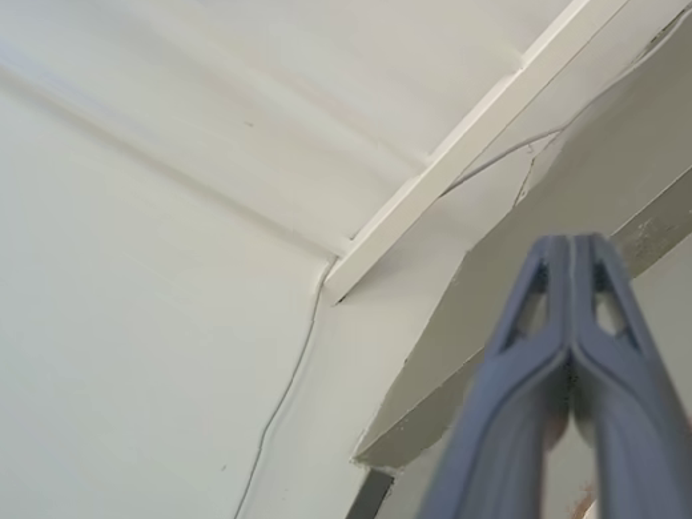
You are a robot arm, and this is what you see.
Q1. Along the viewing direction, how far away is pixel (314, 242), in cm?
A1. 99.9 cm

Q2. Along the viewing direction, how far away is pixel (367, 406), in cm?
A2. 105.8 cm

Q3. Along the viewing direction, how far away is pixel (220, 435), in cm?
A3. 99.8 cm

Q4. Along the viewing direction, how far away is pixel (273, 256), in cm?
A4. 100.2 cm

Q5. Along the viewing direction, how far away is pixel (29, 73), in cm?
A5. 88.9 cm

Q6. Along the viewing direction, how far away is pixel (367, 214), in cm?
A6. 103.8 cm

